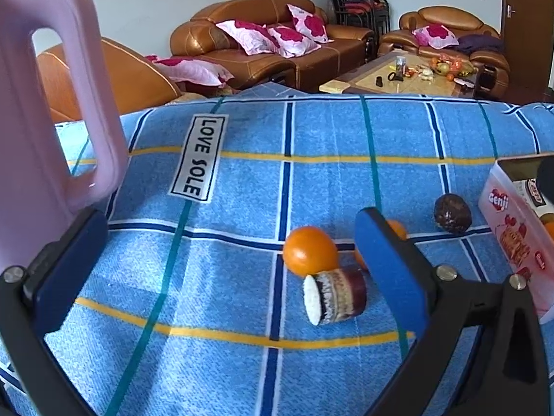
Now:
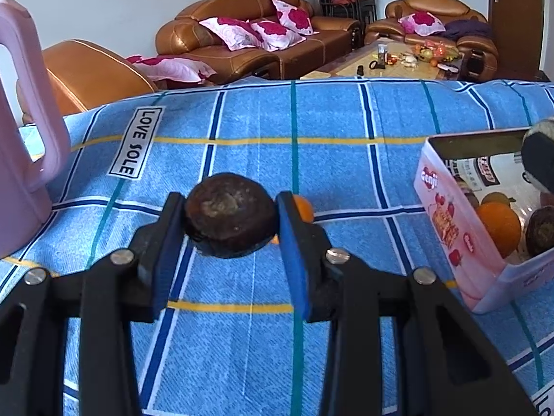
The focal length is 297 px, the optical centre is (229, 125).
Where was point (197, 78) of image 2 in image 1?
[217, 82]
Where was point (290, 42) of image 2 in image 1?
[306, 49]
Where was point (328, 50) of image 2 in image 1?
[343, 59]
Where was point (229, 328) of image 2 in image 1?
[340, 364]
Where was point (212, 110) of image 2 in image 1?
[283, 123]
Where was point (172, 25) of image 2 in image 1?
[188, 27]
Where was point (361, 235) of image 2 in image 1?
[444, 257]
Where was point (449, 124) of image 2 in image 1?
[503, 146]
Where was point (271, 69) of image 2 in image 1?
[288, 75]
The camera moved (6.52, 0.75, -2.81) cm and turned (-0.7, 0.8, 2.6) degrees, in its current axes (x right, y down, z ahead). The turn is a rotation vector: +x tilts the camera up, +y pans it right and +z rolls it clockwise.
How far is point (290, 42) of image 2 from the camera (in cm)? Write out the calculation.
Match in image 1: (306, 49)
Lens distortion: small
Corrected for the turn = (306, 49) rotated by (0.7, -0.8, -2.6) degrees = (298, 42)
Shift in x = 298 - 290 = 8 px, too small to triangulate
Depth ≈ 239.8 cm
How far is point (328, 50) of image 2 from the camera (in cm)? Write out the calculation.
Match in image 1: (343, 59)
Lens distortion: too large to triangulate
Depth ≈ 256.7 cm
